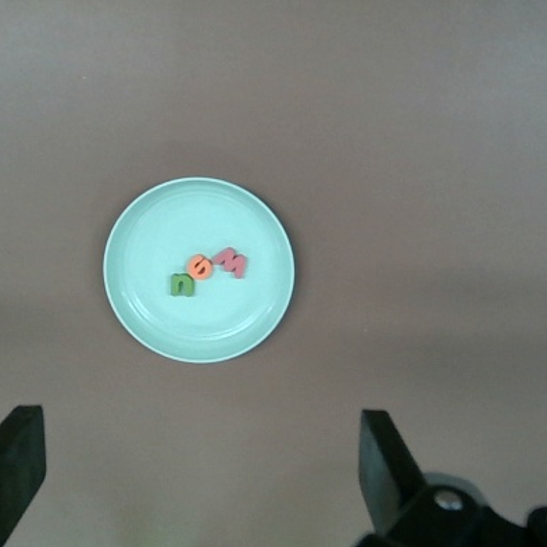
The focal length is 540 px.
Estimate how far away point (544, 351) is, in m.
0.586
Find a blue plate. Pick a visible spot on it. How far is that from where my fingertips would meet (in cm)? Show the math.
Where the fingertips would meet: at (206, 421), depth ≈ 16.4 cm
Blue plate: at (188, 217), depth ≈ 56.7 cm
Ahead = object depth - fingertip depth = 56.7 - 16.4 = 40.3 cm
Right of the fingertips ≈ -4.6 cm
Down from the fingertips ≈ -6.9 cm
Straight-line distance = sqrt(ahead^2 + right^2 + down^2) = sqrt(40.3^2 + (-4.6)^2 + (-6.9)^2) = 41.1 cm
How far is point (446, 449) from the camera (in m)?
0.610
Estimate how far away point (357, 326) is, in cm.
58.9
